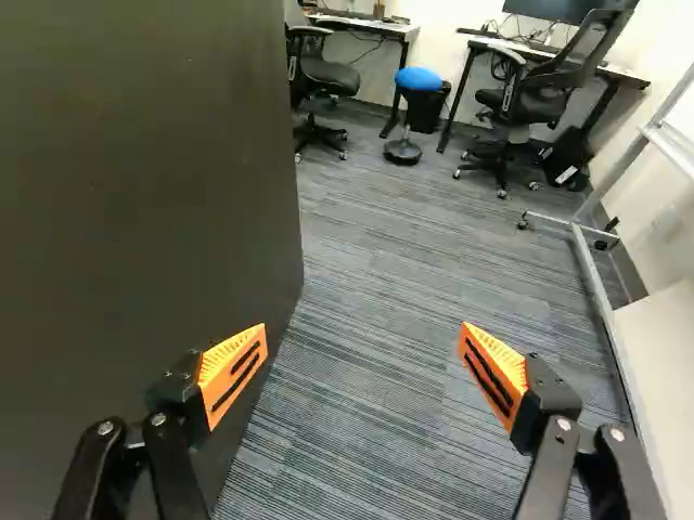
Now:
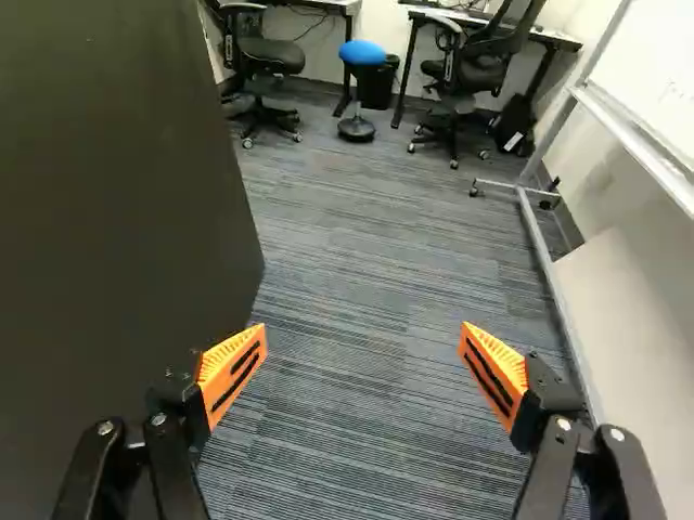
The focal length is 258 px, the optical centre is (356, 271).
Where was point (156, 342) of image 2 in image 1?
hidden
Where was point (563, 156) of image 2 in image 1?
[624, 196]
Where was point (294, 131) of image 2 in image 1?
[341, 150]
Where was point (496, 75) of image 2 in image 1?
[555, 107]
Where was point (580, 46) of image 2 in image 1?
[648, 84]
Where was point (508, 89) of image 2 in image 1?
[564, 122]
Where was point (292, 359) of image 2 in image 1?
[326, 385]
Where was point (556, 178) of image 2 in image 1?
[615, 218]
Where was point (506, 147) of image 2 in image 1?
[558, 180]
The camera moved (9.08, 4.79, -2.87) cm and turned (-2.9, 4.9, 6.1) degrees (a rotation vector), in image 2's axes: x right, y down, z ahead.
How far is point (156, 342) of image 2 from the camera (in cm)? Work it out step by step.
In image 1: hidden, so can't triangulate
Depth: about 51.2 cm
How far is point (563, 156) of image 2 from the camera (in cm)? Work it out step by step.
In image 1: (624, 196)
Lens distortion: too large to triangulate
Depth: about 175.0 cm
